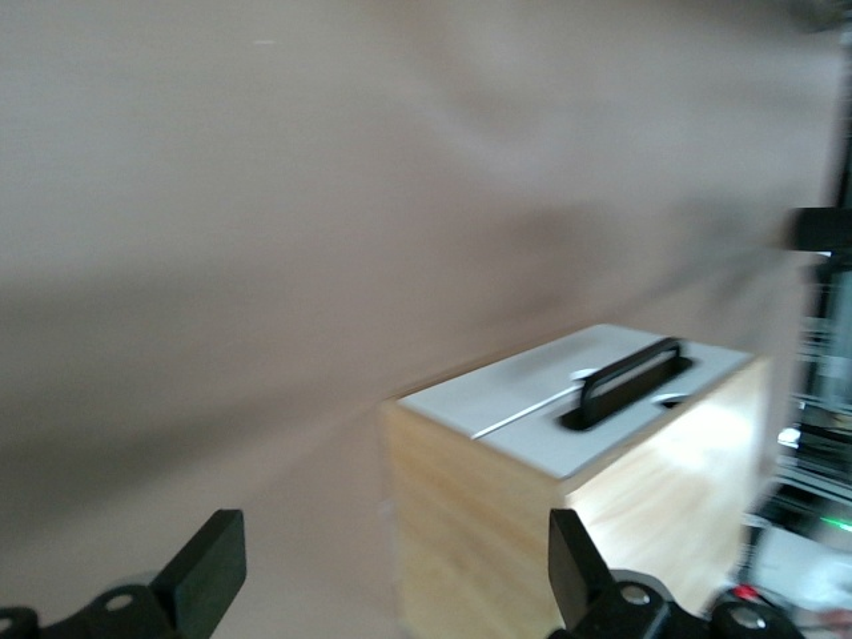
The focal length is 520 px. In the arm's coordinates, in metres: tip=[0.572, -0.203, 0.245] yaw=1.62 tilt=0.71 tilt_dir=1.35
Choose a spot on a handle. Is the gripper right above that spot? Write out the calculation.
Handle: pixel (631, 362)
Spot straight below the gripper: (180, 348)
Error right in the image ≈ 0.313 m
Error up in the image ≈ -0.045 m
Image right, in the arm's axes = (cos(yaw), sin(yaw)) = (cos(1.62), sin(1.62)) = (-0.049, 0.999)
Image up, in the arm's axes = (-sin(yaw), cos(yaw)) = (-0.999, -0.049)
Move = error right * image right + error up * image up = 0.313 * (-0.049, 0.999) + (-0.045) * (-0.999, -0.049) = (0.030, 0.315) m
Goal = tip + move = (0.572, -0.203) + (0.030, 0.315) = (0.602, 0.112) m
Distance to move = sqrt(0.030^2 + 0.315^2) = 0.316 m
Lined up (within 0.02 m)? 0.316 >= 0.02, so no
